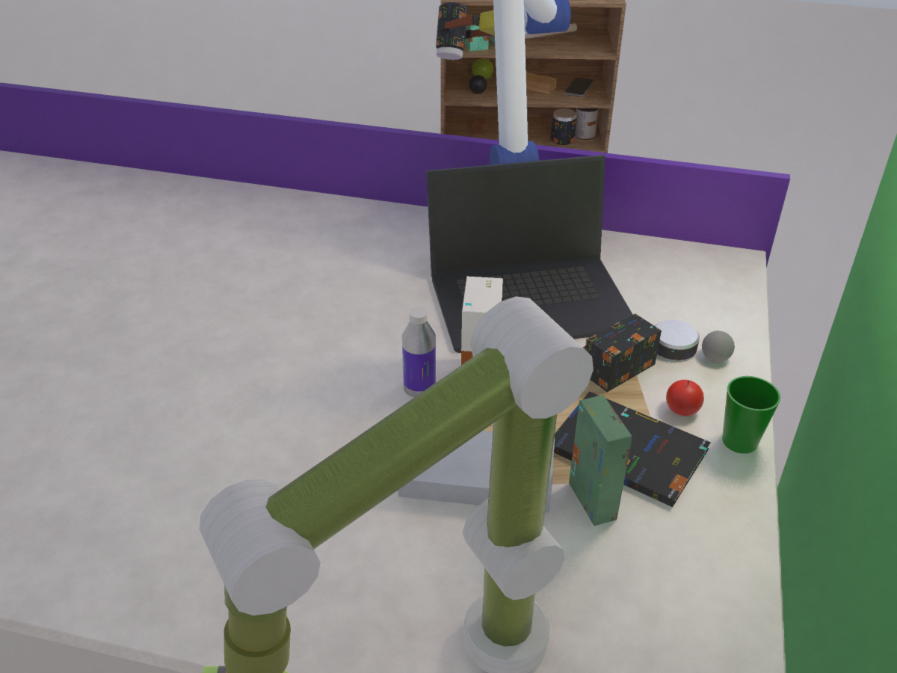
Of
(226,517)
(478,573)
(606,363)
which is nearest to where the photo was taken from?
(226,517)

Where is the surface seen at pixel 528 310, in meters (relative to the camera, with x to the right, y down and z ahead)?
(0.079, -0.025, 0.894)

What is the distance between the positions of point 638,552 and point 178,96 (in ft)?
11.715

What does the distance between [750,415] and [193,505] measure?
85.8 cm

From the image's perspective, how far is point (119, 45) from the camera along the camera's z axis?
470.4cm

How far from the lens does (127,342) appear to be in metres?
1.683

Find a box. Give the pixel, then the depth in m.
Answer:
[599,459], 1.280 m

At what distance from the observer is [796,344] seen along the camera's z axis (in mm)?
2820

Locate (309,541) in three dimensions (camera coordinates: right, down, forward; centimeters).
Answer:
(-12.7, 18.8, 83.7)

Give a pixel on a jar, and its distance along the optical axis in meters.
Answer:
(451, 37), 2.136 meters

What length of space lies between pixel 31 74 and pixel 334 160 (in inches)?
120.63

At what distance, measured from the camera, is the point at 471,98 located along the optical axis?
119.04 inches

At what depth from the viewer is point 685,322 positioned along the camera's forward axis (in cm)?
168.2

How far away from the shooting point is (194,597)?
4.102 feet

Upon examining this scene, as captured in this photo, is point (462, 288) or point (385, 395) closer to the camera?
point (385, 395)

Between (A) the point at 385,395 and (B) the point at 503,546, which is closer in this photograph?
(B) the point at 503,546

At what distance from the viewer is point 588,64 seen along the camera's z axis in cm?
316.3

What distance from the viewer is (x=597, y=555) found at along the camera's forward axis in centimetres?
130.9

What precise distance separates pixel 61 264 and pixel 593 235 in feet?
3.588
